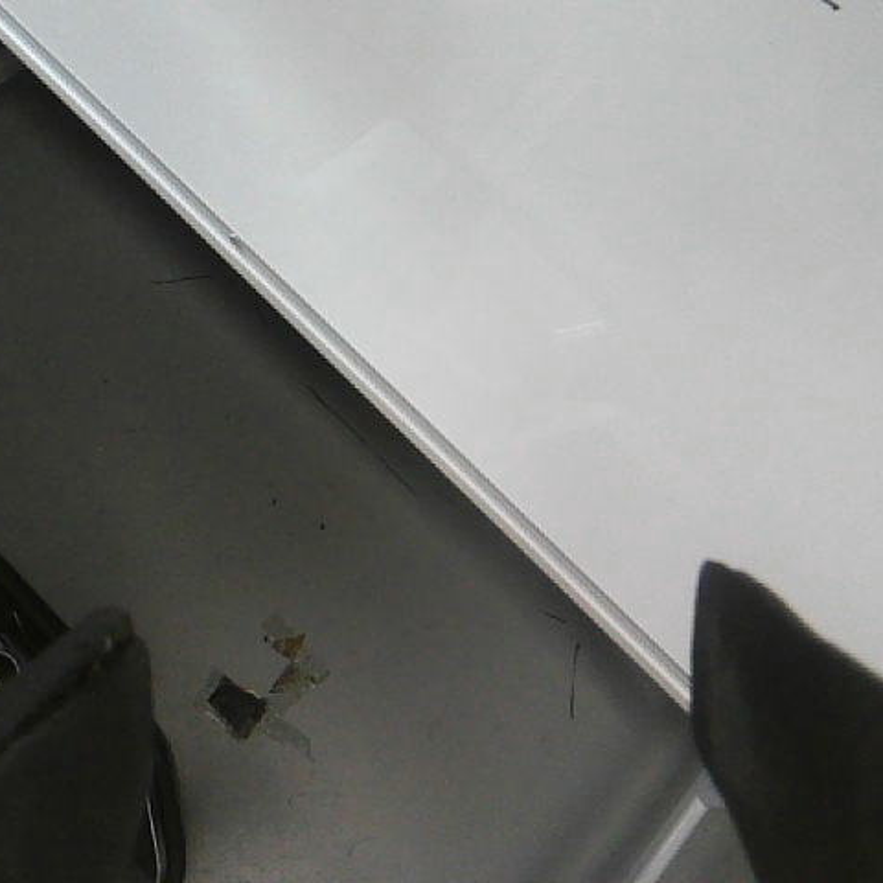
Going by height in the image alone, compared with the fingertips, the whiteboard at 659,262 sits higher.
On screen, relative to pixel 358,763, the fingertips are higher.
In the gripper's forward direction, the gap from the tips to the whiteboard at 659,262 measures 28.0 centimeters.
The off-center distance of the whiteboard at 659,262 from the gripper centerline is 9.9 centimeters right.
